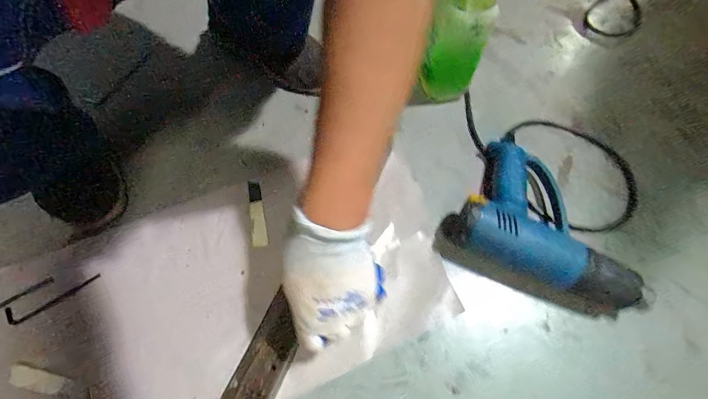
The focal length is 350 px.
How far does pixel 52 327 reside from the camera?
0.45 metres

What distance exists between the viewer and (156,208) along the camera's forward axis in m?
0.51

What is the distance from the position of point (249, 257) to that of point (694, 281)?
0.60 m

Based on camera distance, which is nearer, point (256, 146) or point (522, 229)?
point (522, 229)

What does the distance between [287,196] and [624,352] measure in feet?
1.58

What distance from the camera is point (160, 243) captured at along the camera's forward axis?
48.9cm

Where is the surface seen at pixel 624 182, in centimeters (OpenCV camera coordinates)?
(40.7, -2.6, 53.2)

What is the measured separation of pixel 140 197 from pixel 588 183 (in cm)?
65.5

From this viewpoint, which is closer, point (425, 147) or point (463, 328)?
point (463, 328)

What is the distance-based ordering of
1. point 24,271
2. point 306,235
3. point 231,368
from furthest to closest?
1. point 24,271
2. point 231,368
3. point 306,235

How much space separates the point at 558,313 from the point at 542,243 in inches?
3.87

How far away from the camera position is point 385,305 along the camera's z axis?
457 millimetres

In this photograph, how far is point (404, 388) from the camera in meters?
0.42

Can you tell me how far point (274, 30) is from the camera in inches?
21.58

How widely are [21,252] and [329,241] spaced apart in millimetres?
464

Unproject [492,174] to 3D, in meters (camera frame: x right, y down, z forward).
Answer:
(0.210, -0.039, 0.536)

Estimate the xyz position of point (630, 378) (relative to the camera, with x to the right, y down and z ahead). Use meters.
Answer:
(0.333, 0.215, 0.426)

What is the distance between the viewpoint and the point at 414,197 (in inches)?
20.65

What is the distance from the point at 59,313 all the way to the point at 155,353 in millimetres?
146

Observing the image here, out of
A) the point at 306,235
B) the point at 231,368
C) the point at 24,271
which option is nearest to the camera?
the point at 306,235

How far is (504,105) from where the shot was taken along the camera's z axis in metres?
0.60

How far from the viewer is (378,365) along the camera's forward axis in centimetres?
43.0
